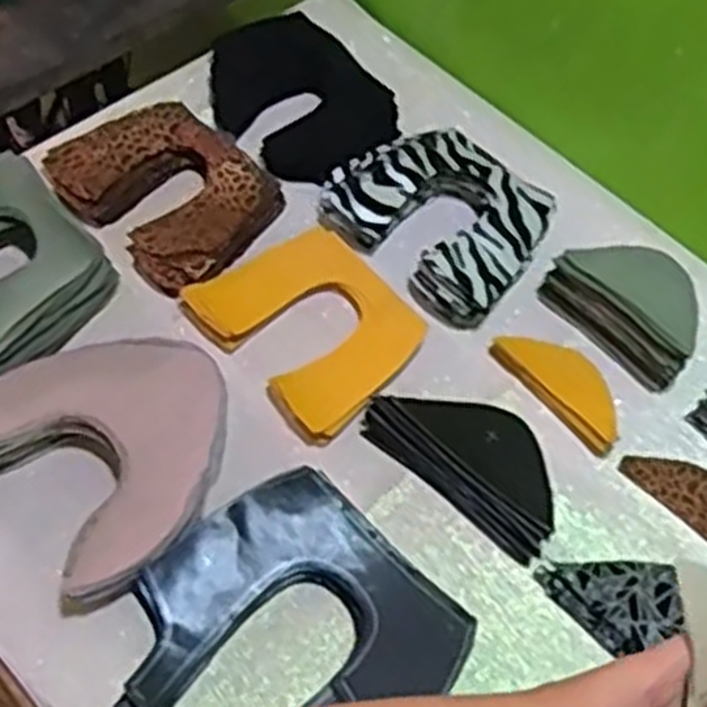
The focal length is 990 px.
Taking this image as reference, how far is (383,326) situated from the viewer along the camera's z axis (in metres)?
0.738

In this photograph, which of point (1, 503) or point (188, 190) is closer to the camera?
point (1, 503)

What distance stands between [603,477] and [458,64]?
0.427 m

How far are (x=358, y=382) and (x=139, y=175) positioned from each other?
0.884ft

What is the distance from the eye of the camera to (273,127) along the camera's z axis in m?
0.861

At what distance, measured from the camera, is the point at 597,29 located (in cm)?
75.4

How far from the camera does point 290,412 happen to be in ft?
2.259

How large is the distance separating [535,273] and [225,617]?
37.2cm

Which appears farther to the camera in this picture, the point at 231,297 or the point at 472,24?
the point at 472,24

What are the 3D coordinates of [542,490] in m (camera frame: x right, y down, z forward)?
(0.124, 0.090, 0.654)

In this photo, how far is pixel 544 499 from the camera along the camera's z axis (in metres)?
0.649

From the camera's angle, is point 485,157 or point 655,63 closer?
point 655,63

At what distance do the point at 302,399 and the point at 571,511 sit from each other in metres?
0.200

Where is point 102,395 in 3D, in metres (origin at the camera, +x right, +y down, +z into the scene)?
(-0.169, 0.028, 0.659)

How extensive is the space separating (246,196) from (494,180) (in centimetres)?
19.8

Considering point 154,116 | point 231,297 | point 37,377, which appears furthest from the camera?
point 154,116

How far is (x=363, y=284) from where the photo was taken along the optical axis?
2.472ft

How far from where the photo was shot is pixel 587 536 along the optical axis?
67.2 centimetres

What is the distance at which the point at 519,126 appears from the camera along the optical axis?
91.1 centimetres

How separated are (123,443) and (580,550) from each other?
312mm

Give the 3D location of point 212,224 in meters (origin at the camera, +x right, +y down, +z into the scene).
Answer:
(-0.110, -0.101, 0.767)

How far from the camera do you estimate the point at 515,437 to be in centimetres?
67.5

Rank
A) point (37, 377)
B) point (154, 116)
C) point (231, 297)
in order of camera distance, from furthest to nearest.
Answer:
point (154, 116) → point (231, 297) → point (37, 377)
